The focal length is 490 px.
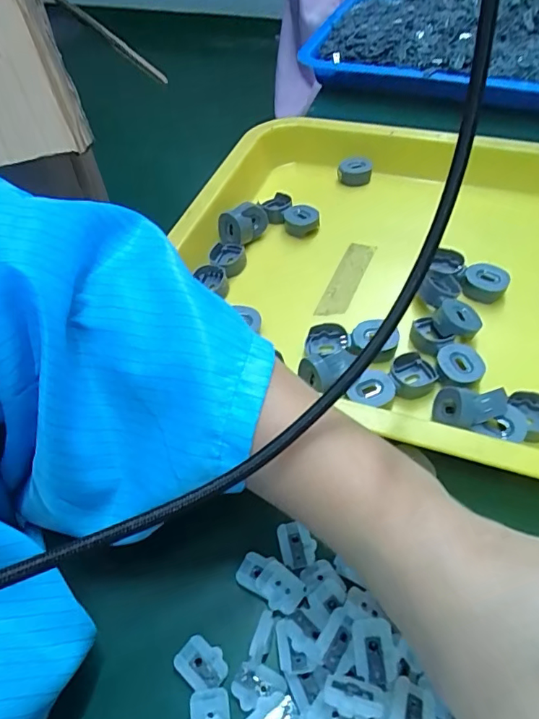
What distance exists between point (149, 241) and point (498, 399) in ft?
0.64

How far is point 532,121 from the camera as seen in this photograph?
52.1cm

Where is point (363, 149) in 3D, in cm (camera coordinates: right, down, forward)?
(8.4, -18.7, 43.4)

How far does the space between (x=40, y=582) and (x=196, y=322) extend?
115 millimetres

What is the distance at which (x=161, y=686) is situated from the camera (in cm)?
21.0

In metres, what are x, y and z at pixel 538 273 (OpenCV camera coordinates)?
(0.190, -0.061, 0.344)

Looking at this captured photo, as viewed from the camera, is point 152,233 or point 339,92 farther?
point 339,92

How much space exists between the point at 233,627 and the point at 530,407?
19.5 cm

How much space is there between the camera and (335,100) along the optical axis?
22.06 inches

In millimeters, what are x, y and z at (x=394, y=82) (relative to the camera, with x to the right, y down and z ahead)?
(131, -292, 512)

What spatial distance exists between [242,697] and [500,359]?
0.23 m

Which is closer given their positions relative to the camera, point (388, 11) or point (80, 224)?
point (80, 224)

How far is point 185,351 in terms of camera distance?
194mm

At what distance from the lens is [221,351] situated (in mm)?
195

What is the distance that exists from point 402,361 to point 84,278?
18.4cm

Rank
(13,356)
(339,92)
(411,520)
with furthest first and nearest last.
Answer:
(339,92) → (13,356) → (411,520)

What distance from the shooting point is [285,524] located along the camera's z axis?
244 millimetres

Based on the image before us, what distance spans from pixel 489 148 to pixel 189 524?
36.7 cm

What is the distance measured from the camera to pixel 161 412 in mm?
200

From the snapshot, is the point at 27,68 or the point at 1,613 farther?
the point at 27,68

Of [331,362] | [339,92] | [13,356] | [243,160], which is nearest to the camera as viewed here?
[13,356]

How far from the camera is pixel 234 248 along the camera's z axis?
374 millimetres

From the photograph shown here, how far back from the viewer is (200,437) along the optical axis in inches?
7.35
